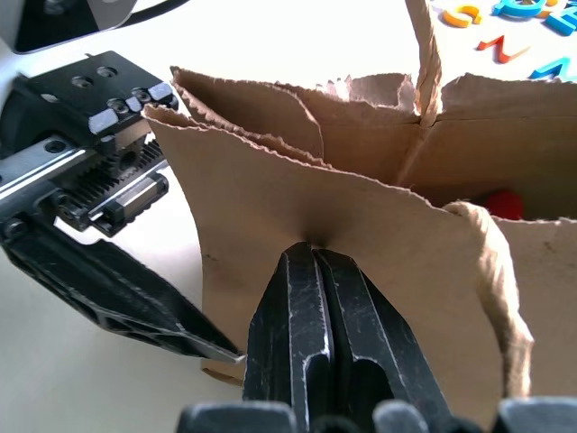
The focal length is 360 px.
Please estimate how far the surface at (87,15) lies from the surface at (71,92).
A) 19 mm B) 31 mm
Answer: B) 31 mm
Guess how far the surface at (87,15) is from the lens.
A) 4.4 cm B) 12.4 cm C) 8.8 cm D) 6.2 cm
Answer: B) 12.4 cm
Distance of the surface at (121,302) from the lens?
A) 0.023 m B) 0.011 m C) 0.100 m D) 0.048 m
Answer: C) 0.100 m
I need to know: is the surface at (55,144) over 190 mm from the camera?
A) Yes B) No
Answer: B) No
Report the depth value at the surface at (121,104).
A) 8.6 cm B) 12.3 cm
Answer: B) 12.3 cm
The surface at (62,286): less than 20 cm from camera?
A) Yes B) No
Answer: A) Yes
